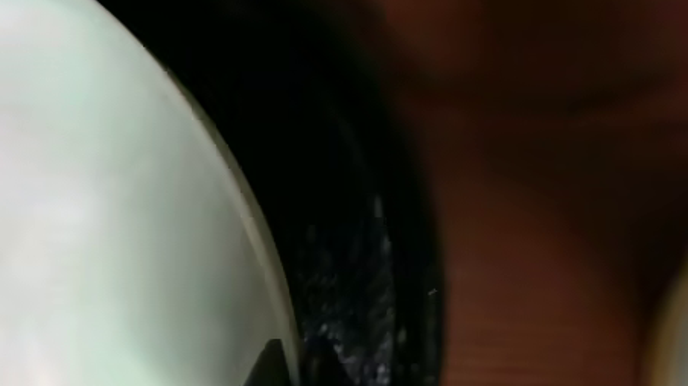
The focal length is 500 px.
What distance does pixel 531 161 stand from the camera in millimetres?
221

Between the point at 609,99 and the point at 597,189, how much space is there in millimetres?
39

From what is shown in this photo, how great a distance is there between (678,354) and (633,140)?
91mm

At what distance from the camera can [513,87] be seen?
8.72 inches

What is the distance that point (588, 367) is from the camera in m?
0.219

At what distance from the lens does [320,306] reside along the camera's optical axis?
0.685 ft

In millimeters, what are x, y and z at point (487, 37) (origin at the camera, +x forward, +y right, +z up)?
(222, 61, 67)

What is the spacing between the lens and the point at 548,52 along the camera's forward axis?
0.224m

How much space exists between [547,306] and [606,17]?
0.416ft

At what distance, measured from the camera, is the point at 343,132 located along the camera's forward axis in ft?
0.695

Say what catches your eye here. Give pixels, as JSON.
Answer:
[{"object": "plate", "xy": [31, 230]}]

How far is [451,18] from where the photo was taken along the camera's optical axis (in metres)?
0.221

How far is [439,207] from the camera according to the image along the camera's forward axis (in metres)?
0.217

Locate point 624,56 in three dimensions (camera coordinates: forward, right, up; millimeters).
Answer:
(226, 119, 58)

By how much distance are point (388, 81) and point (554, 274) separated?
0.354 feet
